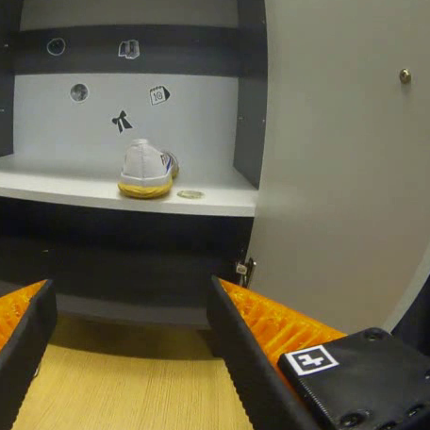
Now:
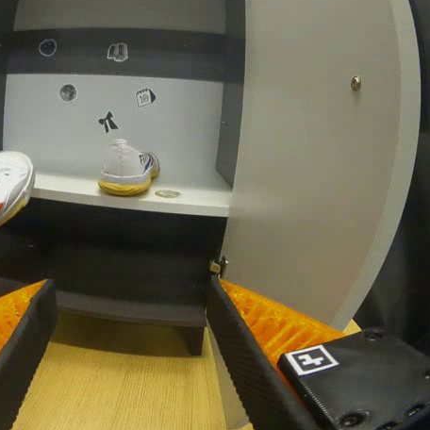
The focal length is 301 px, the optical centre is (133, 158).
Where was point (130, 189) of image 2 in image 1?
[153, 191]
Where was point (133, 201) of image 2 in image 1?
[155, 203]
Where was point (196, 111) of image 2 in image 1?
[212, 108]
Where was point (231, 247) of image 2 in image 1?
[258, 248]
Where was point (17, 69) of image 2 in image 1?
[25, 69]
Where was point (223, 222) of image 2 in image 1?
[250, 222]
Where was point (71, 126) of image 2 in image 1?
[83, 127]
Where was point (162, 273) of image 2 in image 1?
[184, 276]
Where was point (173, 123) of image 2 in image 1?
[188, 120]
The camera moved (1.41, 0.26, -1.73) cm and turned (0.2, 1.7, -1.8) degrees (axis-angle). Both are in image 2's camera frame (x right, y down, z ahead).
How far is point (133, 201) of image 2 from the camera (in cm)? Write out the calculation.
Same point in image 1: (155, 203)
Lens distortion: too large to triangulate
Estimated depth ≈ 37.4 cm
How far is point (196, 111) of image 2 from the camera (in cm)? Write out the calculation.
Same point in image 1: (212, 108)
Lens distortion: too large to triangulate
Estimated depth ≈ 60.7 cm
